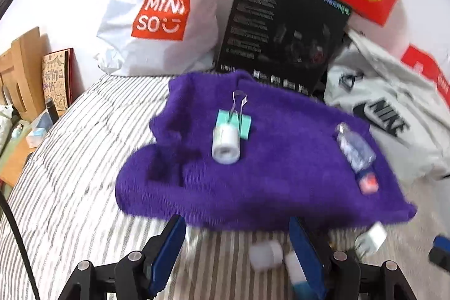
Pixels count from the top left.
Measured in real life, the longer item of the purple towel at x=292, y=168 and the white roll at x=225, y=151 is the purple towel.
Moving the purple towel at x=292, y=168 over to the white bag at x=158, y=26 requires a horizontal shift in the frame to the left.
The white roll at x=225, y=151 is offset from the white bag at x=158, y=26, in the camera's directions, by 102 millimetres to the right, 190 millimetres down and 8 millimetres back.
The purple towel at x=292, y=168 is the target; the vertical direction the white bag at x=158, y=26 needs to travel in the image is down.
